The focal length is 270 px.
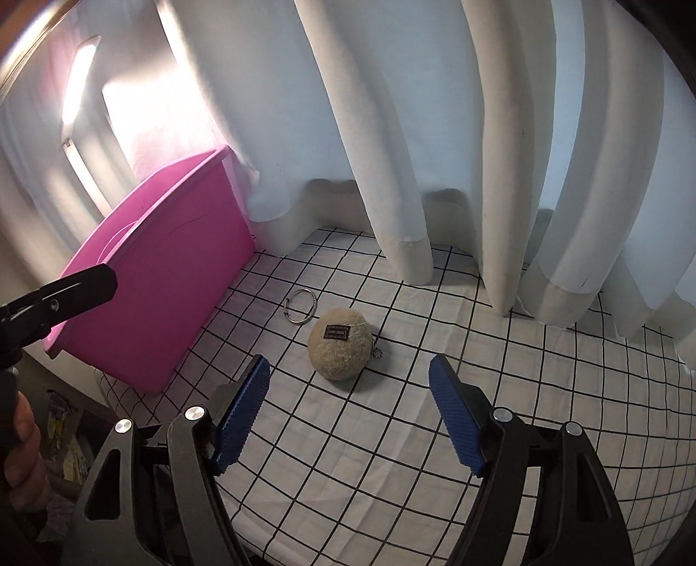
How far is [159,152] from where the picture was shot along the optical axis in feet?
1.167

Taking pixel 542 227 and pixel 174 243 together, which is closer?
pixel 542 227

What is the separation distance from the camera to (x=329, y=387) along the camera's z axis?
0.251 meters

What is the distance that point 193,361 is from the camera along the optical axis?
30.6cm

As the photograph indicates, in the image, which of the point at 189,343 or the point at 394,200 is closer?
the point at 394,200

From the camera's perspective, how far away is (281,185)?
33.5 centimetres

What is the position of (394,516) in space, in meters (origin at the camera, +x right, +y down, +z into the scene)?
(0.036, 0.179, 0.160)

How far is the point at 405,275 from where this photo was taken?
1.013 ft

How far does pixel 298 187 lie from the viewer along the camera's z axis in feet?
1.214

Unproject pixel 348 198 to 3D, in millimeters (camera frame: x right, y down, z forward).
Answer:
(-2, -137, 368)

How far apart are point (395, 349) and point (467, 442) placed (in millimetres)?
197

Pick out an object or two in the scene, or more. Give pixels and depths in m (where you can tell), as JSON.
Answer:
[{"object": "bright lamp bar", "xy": [78, 83]}, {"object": "pink tub", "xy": [174, 279], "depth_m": 0.281}, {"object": "metal ring", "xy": [299, 305]}, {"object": "checked cloth", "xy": [522, 392], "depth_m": 0.200}]

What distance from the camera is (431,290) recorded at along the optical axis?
0.984 ft

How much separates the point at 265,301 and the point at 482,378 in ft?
0.912

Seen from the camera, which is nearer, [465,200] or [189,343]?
[465,200]

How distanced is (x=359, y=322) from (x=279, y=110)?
0.945ft

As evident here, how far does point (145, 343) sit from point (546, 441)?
366 mm

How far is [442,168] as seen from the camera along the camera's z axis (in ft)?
0.899
